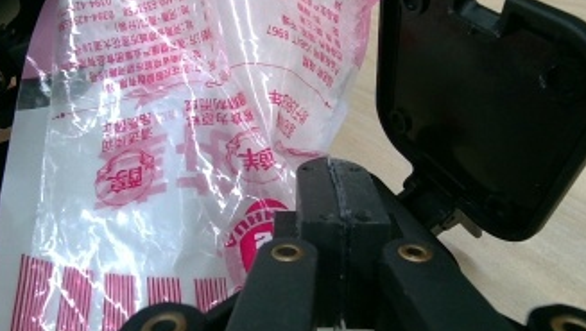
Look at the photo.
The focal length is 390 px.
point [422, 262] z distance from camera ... 71 millimeters
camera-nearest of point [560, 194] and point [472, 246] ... Point [560, 194]
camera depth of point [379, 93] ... 152 millimeters
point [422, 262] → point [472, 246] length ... 164 millimeters
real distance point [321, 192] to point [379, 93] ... 72 millimeters
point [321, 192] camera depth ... 94 millimeters
